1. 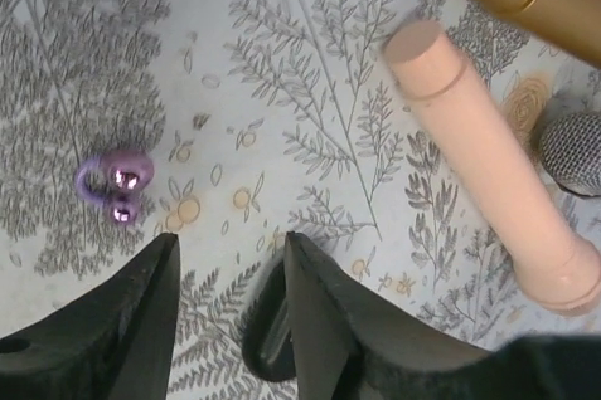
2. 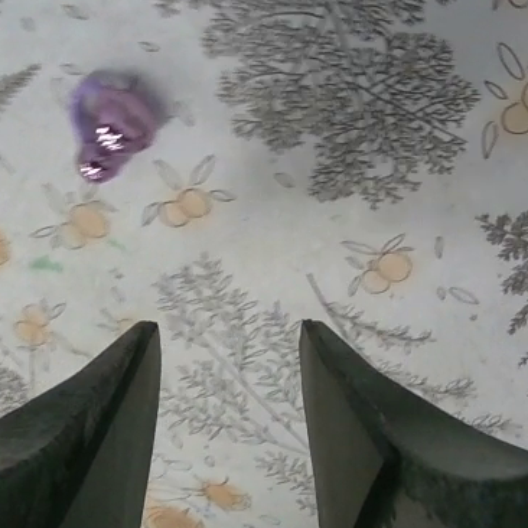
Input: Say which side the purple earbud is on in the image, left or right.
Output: Left
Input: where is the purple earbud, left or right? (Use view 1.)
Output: Left
